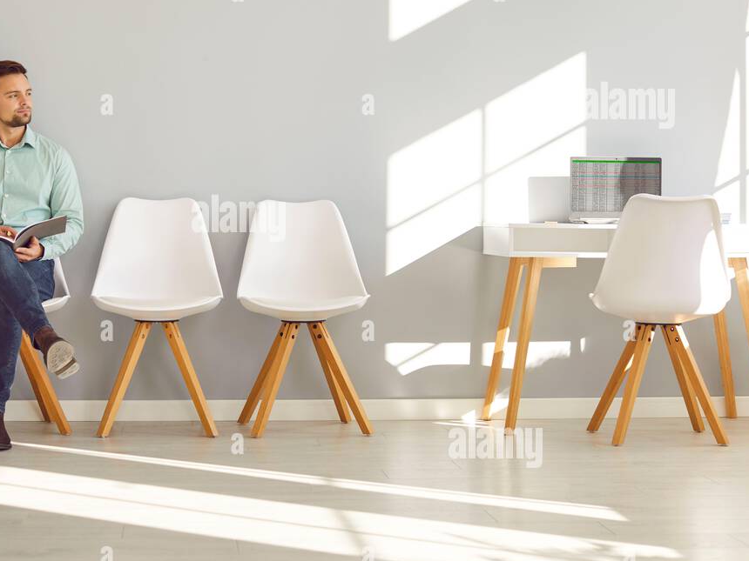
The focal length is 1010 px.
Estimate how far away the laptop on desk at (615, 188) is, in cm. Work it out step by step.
Opposite edges: (570, 189), (661, 189)
Actual size ≈ 37.1 cm
Apparent size = 661 - 570 = 91 px
Depth = focal length · actual size / apparent size = 1010 · 37.1 / 91 = 411.8 cm
